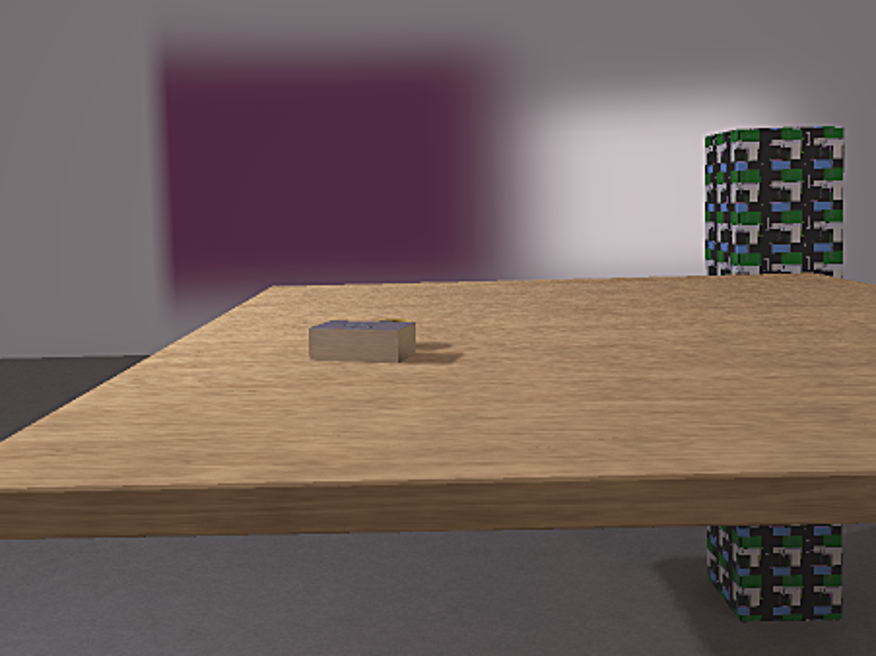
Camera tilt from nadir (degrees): 81
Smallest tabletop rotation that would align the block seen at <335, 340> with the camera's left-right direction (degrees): 17
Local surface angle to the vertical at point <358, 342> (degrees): 0
